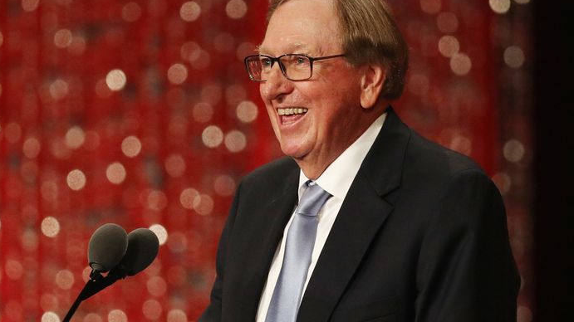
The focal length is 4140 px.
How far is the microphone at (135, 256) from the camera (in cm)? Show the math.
Edges: (148, 228), (130, 276)
True size parallel to the image plane ≈ 6.1 cm
Size in the image = √((148 − 130)² + (276 − 228)²) = 51 px
Distance = focal length × true size ÷ size in the image = 4140 × 6.1 ÷ 51 = 495.2 cm
